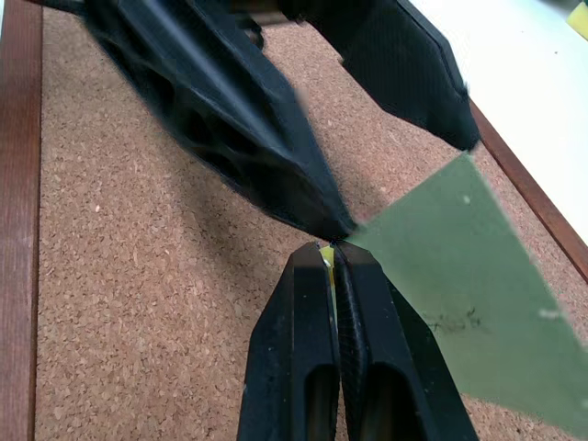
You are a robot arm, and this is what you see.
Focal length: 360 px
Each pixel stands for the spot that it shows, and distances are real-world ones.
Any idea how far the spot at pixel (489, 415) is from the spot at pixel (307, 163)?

133 mm.

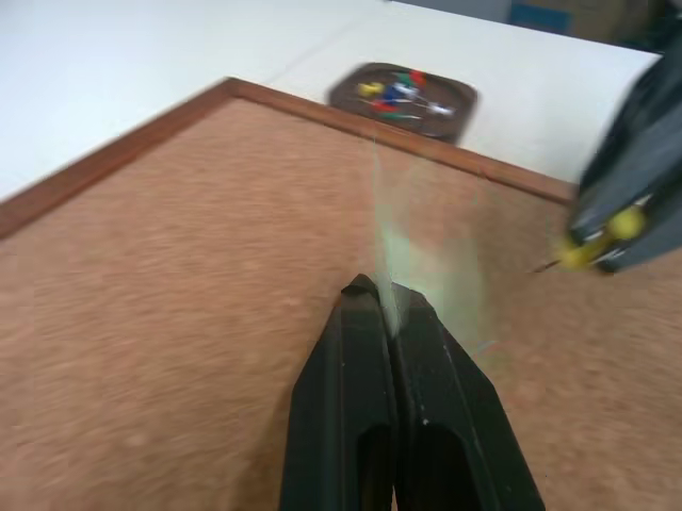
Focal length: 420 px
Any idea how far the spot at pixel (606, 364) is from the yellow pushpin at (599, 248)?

92 mm.

